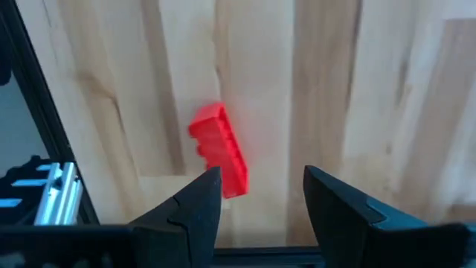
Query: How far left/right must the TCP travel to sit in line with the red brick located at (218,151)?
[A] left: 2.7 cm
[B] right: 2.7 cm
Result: [A] left: 2.7 cm
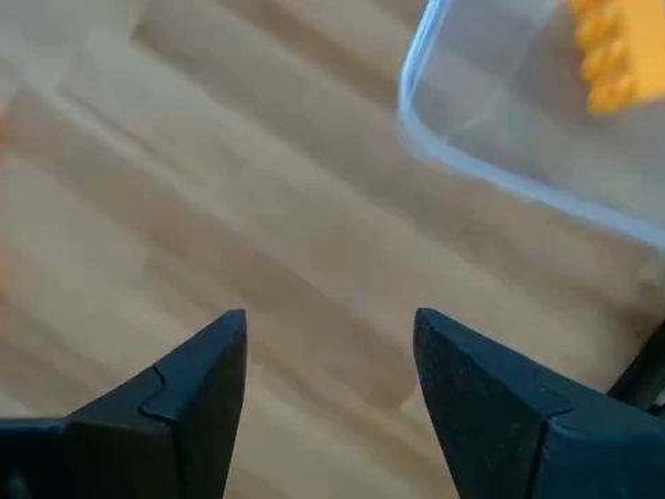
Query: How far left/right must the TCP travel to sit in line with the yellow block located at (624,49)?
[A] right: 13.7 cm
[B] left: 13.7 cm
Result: [A] right: 13.7 cm
